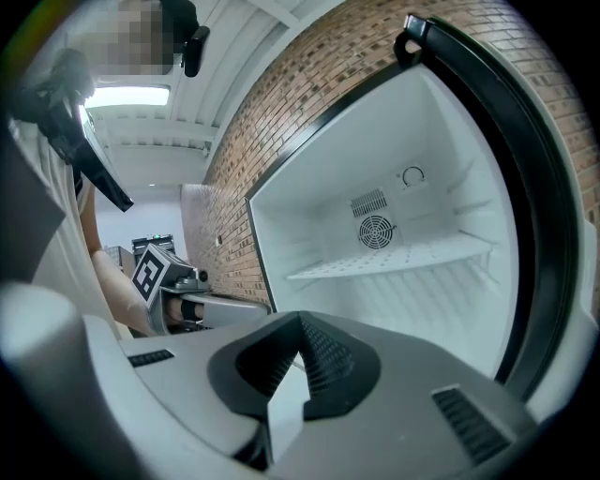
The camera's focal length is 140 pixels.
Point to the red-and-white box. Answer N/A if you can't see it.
N/A
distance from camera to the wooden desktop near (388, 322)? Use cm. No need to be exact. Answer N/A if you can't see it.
N/A
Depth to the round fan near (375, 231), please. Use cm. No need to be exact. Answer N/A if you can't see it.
I'd estimate 32 cm.
